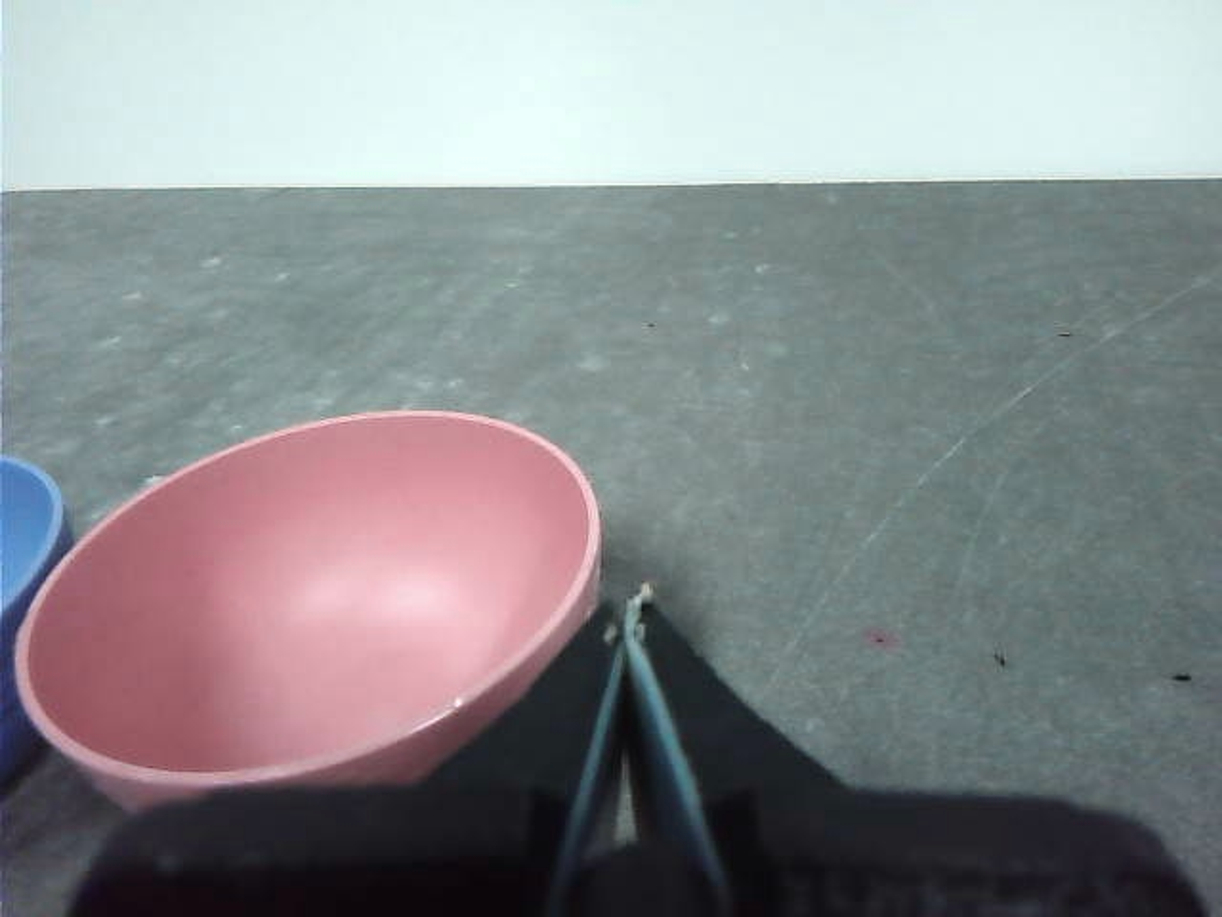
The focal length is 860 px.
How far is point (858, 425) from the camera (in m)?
0.41
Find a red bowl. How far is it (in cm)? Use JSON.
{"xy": [316, 595], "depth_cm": 30.3}
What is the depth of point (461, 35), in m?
0.74
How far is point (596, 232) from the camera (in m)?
0.67
